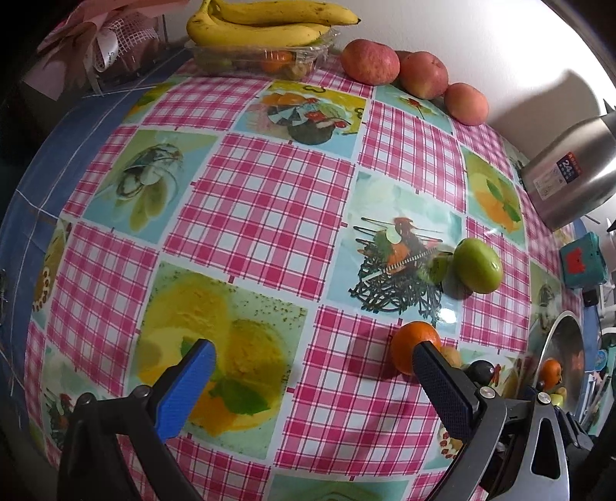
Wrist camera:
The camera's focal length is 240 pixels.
depth to point x=233, y=170: 17.2cm
point x=232, y=366 depth estimate: 13.7cm
point x=209, y=166 z-depth: 17.1cm
point x=395, y=152/point x=153, y=265 closer to camera: point x=153, y=265
depth to point x=290, y=386: 13.9cm
line length point x=209, y=166 to point x=232, y=366: 15.7cm
